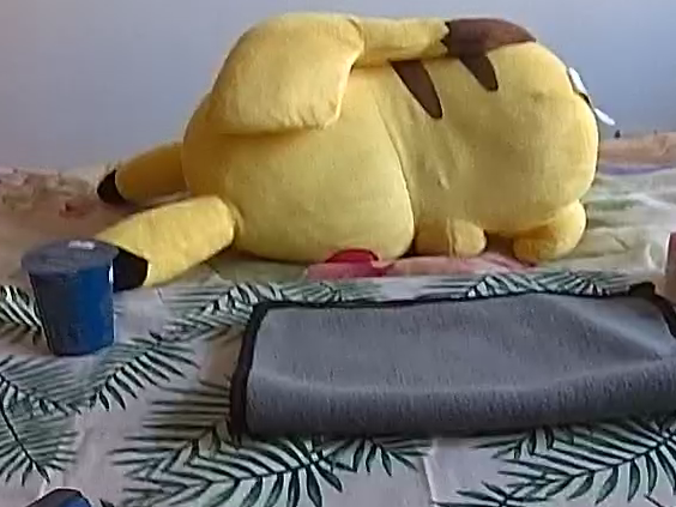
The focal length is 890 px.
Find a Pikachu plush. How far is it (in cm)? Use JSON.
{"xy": [392, 139], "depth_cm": 77.9}
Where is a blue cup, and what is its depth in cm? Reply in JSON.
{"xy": [72, 275], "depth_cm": 55.7}
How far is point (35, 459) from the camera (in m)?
0.461
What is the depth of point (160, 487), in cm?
43.5
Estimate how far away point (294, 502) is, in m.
0.431
